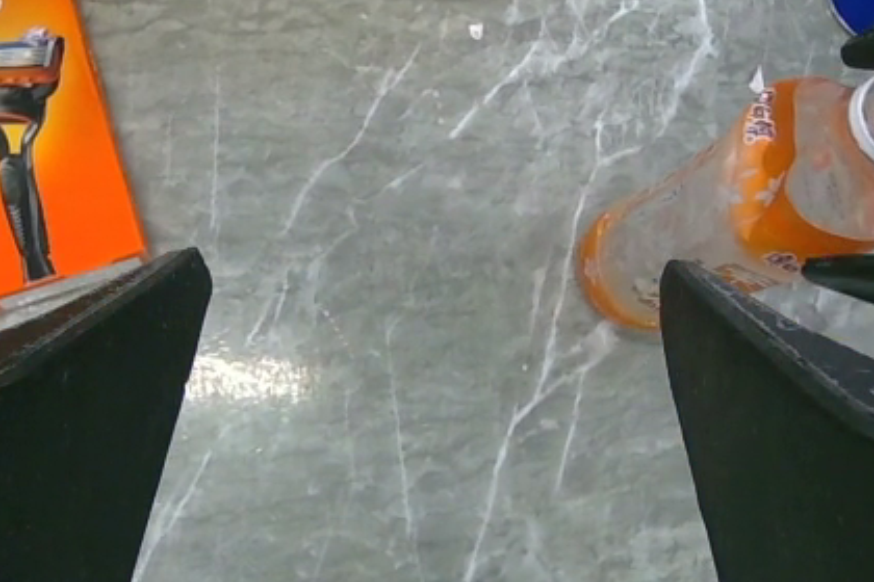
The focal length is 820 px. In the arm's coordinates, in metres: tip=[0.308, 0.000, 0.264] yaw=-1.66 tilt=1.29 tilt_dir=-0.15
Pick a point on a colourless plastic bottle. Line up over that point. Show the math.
Colourless plastic bottle: at (800, 181)
Where the gripper would land: (331, 423)
Gap right in the image ≈ 0.131 m
Gap up in the image ≈ 0.059 m
Image right, in the arm's axes = (cos(yaw), sin(yaw)) = (cos(-1.66), sin(-1.66)) = (-0.089, -0.996)
Image up, in the arm's axes = (-sin(yaw), cos(yaw)) = (0.996, -0.089)
Move = gap right · image right + gap up · image up = 0.131 · (-0.089, -0.996) + 0.059 · (0.996, -0.089) = (0.047, -0.136) m
Target = tip + move = (0.308, 0.000) + (0.047, -0.136) = (0.355, -0.136) m
Distance to move = √(0.047² + (-0.136)²) = 0.144 m
Lined up to begin with (within 0.02 m)? 0.144 ≥ 0.02, so no
